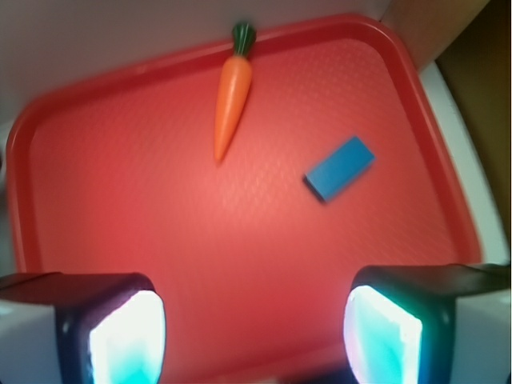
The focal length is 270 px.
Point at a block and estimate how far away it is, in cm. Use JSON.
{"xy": [339, 168], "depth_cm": 24.6}
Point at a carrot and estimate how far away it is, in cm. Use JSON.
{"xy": [230, 99], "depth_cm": 25.5}
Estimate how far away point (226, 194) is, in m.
0.257
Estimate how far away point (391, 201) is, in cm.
25.1
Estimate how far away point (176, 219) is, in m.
0.256
